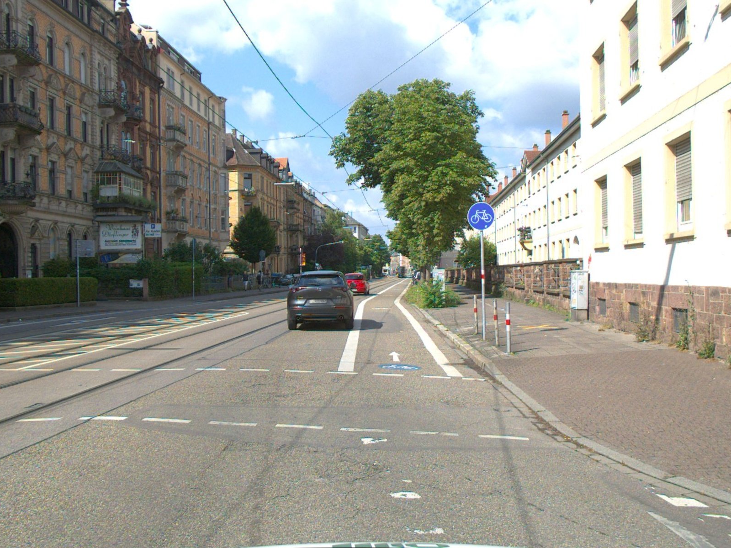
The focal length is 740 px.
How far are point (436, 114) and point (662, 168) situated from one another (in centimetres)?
2526

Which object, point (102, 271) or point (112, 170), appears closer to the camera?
point (102, 271)

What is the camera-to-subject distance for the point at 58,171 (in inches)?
1747

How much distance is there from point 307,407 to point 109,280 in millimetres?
36883

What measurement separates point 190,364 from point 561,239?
46.2 meters

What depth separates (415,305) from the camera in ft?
105

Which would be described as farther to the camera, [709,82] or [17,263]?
[17,263]

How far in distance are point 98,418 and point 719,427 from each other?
618cm

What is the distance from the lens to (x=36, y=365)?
12.6m

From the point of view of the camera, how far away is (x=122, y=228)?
42.6 meters

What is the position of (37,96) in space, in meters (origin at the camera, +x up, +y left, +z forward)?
(9.75, 18.92, 42.10)

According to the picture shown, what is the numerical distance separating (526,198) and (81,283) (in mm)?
46638

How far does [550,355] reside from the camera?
12.5m

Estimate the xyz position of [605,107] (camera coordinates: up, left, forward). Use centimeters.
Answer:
(375, -566, 1747)

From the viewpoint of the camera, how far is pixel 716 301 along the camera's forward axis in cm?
1133

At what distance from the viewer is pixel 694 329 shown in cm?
1194

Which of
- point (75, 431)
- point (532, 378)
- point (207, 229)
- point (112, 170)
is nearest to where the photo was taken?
point (75, 431)

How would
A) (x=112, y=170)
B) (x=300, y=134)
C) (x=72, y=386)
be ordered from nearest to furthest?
(x=72, y=386)
(x=300, y=134)
(x=112, y=170)

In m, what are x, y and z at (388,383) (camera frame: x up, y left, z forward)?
(-1.45, -0.31, 10.24)

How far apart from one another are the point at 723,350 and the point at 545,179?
171ft

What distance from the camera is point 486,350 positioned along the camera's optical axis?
1405cm

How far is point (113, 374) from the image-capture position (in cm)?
1122
